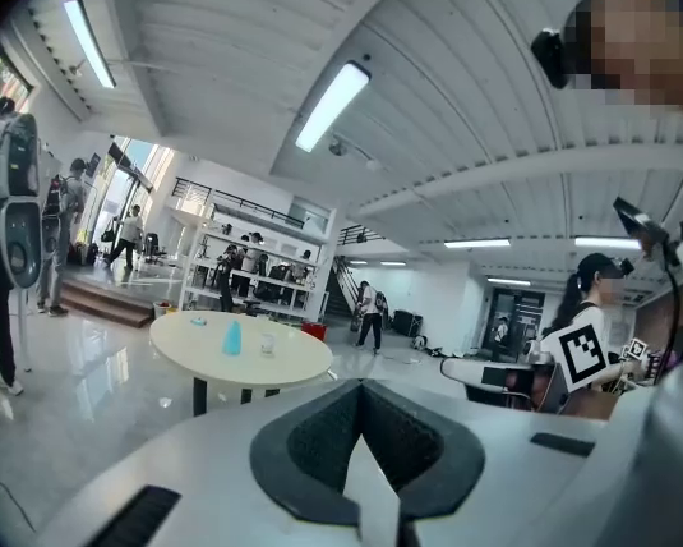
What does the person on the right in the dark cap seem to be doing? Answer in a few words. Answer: Working with hand-held equipment
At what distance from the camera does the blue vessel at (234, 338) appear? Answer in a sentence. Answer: Its depth is about 0.74m.
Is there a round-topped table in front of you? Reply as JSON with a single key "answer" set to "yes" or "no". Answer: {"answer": "yes"}
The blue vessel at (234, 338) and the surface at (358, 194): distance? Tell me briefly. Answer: Best guess: 3.29m.
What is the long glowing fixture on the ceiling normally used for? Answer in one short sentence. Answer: It is used to light up the room.
